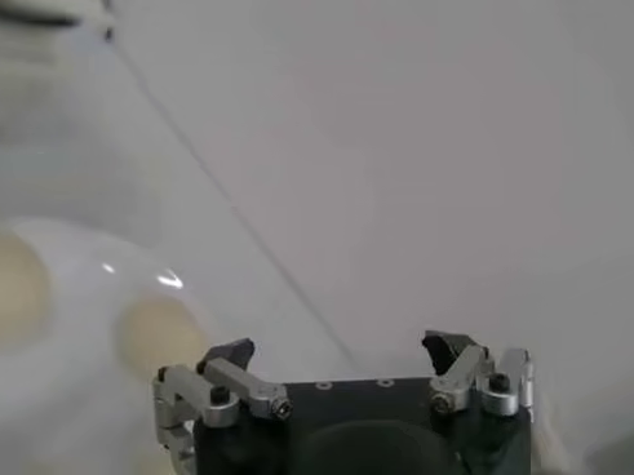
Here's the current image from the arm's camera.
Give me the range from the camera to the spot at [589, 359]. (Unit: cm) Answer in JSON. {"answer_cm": 57.5}
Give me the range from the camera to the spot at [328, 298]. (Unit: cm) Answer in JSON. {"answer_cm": 67.9}
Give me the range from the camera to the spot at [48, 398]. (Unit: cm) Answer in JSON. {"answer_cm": 30.4}
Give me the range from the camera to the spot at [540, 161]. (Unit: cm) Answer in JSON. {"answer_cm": 53.6}
